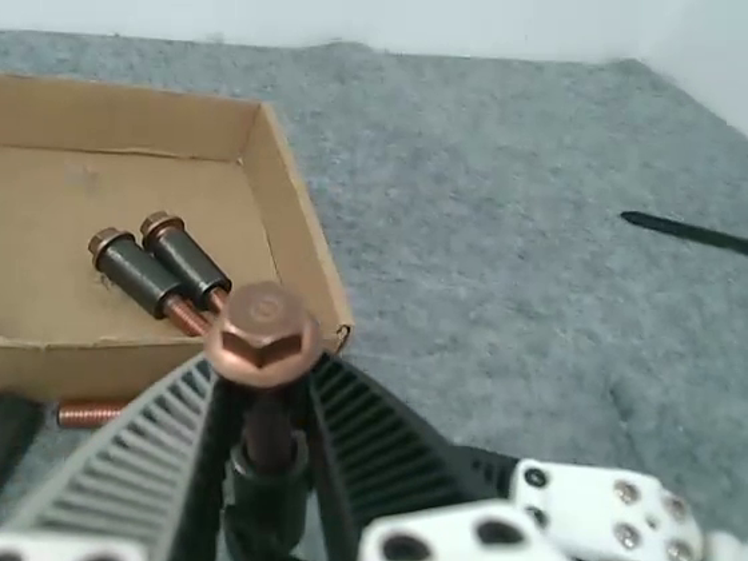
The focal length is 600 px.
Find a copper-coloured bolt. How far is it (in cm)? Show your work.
Pixel: (262, 343)
Endpoints: (222, 313), (310, 367)
Span in the image = sqrt((310 - 222)**2 + (367 - 313)**2) = 103 px
True span ~ 1.8 cm
Depth = focal length * true span / span in the image = 600 * 1.8 / 103 = 10.5 cm
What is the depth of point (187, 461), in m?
0.088
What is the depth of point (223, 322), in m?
0.105
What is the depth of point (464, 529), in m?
0.070
